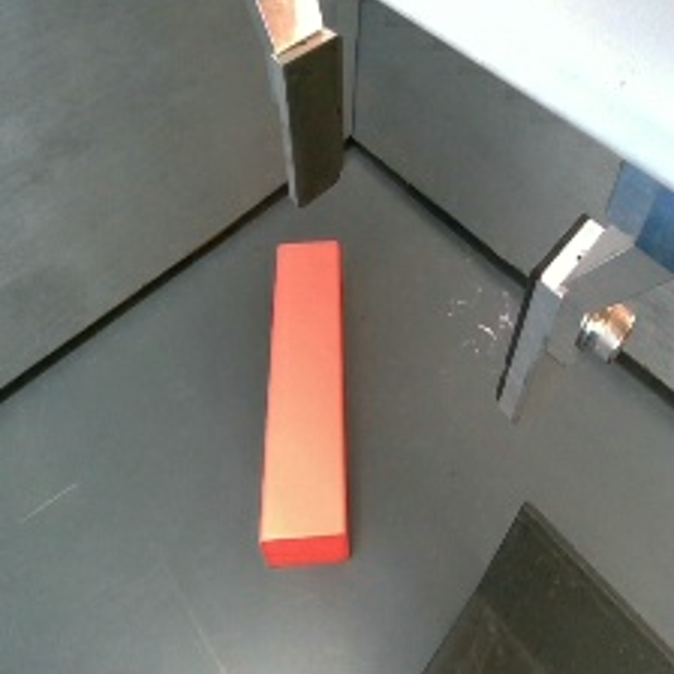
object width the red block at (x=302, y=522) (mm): 38
